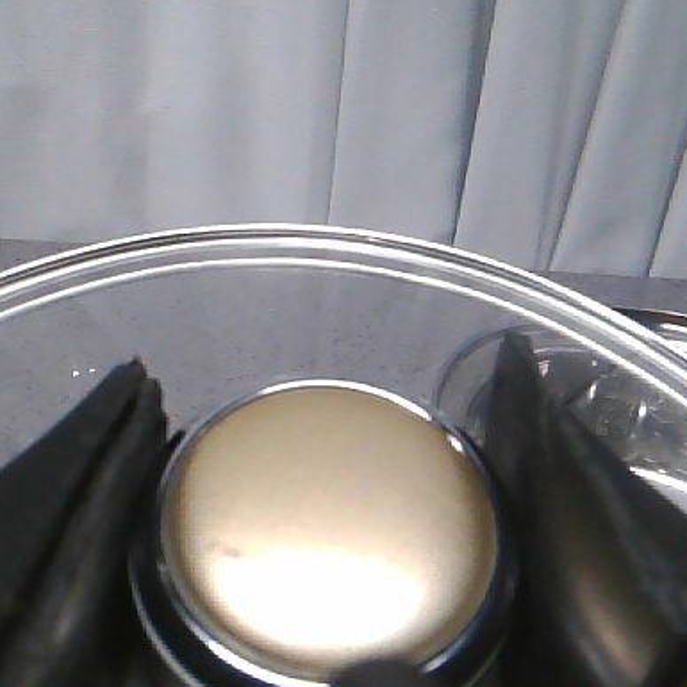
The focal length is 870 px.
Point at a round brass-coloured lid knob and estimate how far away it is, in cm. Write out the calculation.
Pixel: (331, 543)
Edges: (166, 560), (490, 496)
Size in pixels = sqrt((490 - 166)**2 + (560 - 496)**2) = 330 px
True size ~ 3.7 cm
Distance from the camera = focal length * true size / size in pixels = 870 * 3.7 / 330 = 9.8 cm
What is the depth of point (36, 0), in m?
0.673
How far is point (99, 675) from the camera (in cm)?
8.8
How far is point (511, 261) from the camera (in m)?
0.809
